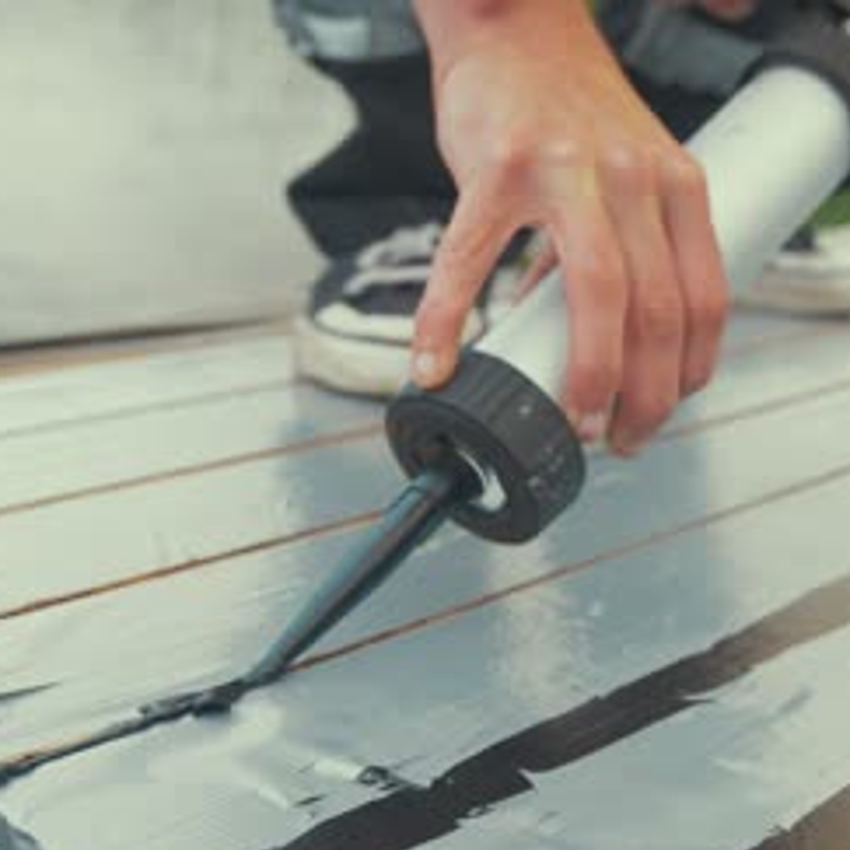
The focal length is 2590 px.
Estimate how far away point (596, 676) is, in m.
0.828
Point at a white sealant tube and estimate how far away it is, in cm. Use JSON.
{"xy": [746, 201], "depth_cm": 84.2}
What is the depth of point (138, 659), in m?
0.807
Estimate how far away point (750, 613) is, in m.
0.892
